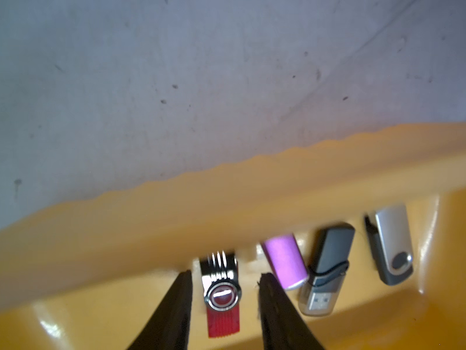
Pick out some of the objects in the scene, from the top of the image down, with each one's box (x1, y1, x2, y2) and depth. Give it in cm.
silver usb flash drive: [365, 204, 413, 286]; 10.1 cm
silver usb flash drive: [299, 224, 355, 316]; 10.2 cm
purple usb flash drive: [261, 234, 308, 290]; 9.6 cm
red usb flash drive: [200, 251, 241, 338]; 9.5 cm

